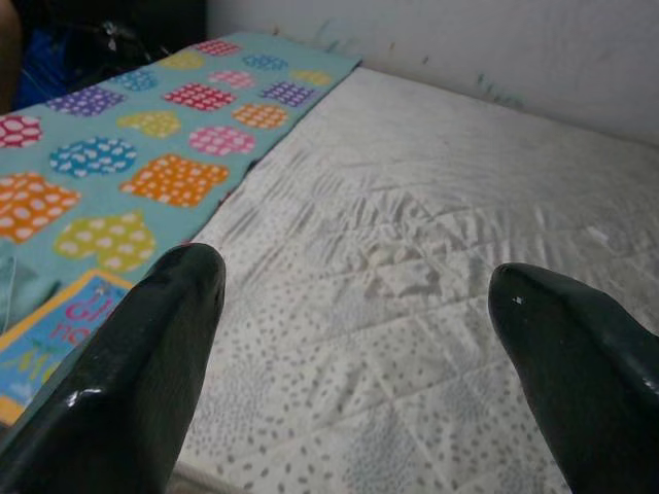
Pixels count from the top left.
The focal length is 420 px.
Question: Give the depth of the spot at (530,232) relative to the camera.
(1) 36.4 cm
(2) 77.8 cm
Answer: (2)

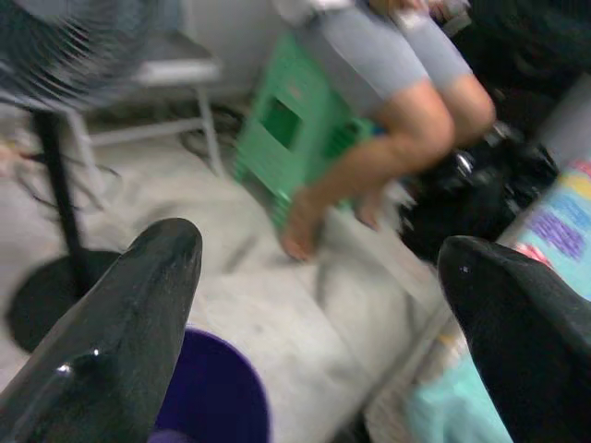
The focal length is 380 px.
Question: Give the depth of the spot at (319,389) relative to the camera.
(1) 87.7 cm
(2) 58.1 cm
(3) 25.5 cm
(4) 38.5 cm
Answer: (1)

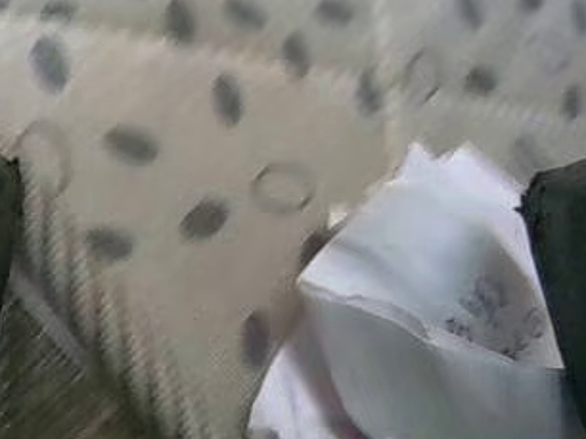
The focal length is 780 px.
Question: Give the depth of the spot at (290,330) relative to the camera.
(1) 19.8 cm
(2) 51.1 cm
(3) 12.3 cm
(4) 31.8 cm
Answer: (3)

